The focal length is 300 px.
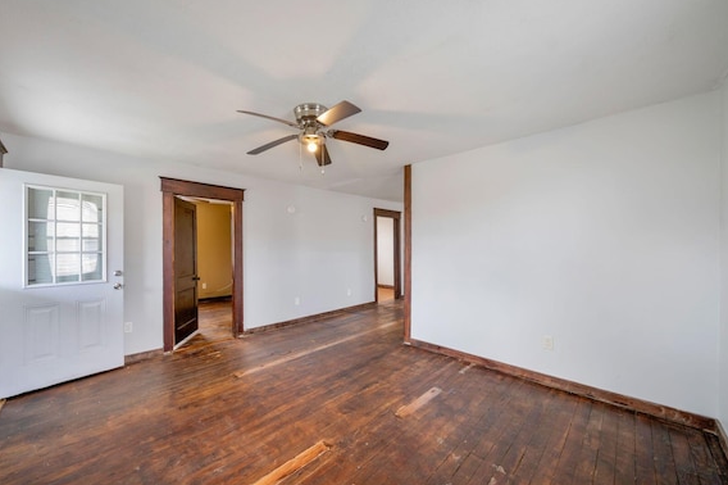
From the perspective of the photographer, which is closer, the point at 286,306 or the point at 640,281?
the point at 640,281

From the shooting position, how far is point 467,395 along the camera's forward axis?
2611mm

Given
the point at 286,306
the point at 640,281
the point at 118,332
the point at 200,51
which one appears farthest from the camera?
the point at 286,306

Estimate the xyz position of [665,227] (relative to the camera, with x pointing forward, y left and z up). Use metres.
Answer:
(2.40, -2.26, 0.11)

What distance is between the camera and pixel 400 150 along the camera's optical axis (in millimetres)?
3291

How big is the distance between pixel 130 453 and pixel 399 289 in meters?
5.93

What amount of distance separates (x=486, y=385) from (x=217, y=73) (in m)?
3.27

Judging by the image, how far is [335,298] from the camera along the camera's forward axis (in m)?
5.57

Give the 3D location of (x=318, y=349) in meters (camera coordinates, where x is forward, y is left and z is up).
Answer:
(3.65, 0.58, -1.34)

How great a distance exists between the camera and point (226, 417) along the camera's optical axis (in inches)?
85.5

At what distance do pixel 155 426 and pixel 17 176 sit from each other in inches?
97.3

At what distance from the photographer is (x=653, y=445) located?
80.5 inches

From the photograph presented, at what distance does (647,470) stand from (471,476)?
1.06 m

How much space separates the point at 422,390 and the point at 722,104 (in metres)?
3.01

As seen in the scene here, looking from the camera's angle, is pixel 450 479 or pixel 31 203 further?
pixel 31 203

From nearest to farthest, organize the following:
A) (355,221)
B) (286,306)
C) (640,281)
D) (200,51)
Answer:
(200,51) < (640,281) < (286,306) < (355,221)

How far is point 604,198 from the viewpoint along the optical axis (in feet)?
8.64

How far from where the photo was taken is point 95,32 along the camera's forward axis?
4.58 ft

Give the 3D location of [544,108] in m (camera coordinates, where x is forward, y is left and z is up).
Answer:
(2.40, -1.37, 1.03)

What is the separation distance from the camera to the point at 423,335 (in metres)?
3.77

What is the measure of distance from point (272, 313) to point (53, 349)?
246 centimetres

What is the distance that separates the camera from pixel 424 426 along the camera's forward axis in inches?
84.6
